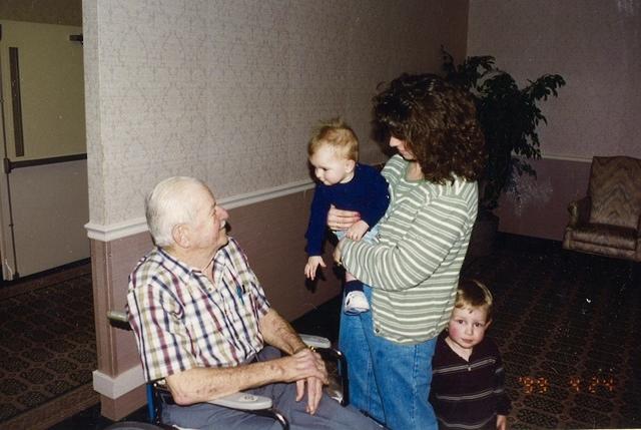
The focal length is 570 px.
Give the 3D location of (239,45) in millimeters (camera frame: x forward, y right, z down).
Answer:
(3209, -454, -952)

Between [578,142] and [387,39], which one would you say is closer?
[387,39]

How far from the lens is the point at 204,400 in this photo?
1.67 m

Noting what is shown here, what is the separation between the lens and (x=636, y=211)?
18.4 feet

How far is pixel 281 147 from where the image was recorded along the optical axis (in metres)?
3.72

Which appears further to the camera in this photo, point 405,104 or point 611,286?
point 611,286

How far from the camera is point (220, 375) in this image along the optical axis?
1691 mm

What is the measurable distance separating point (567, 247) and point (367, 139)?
2.36 meters

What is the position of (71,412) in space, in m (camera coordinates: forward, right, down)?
(2.88, -1.25, 0.99)

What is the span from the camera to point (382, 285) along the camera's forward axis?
177cm

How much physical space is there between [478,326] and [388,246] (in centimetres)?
62

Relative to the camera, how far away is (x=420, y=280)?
5.60ft

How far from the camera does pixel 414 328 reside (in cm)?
180

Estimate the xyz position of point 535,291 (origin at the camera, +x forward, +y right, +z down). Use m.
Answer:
(4.96, 1.87, 0.66)

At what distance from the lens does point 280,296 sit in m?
3.93

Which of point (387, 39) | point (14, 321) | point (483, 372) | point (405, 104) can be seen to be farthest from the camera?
point (387, 39)

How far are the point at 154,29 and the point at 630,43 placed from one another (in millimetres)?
5240

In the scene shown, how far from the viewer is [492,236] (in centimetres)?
598

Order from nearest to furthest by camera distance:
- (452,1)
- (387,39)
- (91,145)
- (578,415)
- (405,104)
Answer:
1. (405,104)
2. (91,145)
3. (578,415)
4. (387,39)
5. (452,1)

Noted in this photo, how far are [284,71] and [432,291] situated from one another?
2.22 metres

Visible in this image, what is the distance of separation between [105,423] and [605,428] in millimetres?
2565

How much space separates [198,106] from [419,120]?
165 cm

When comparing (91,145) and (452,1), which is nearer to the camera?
(91,145)
